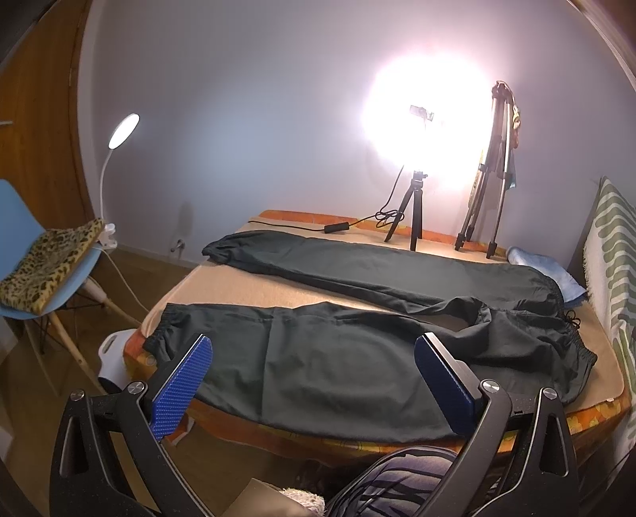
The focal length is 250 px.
Find any pants and give the pixel.
=> column 350, row 370
